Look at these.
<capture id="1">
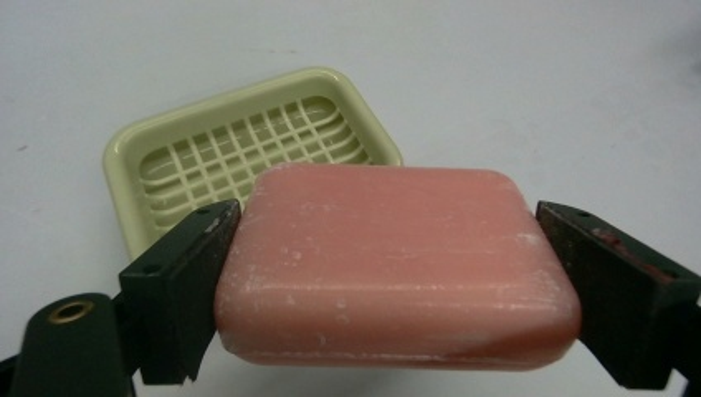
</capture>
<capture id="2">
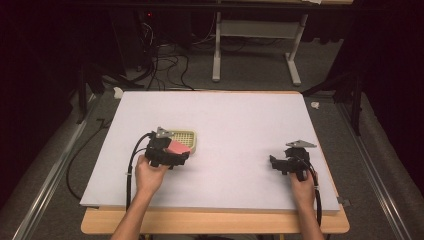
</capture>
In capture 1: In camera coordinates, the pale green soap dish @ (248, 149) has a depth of 18.1 centimeters.
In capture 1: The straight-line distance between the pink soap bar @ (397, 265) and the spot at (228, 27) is 23.4 centimeters.
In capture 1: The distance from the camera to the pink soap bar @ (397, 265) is 7.3 centimeters.
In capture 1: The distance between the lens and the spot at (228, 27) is 24.3 centimeters.
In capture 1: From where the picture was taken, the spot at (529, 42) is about 26.4 centimeters away.
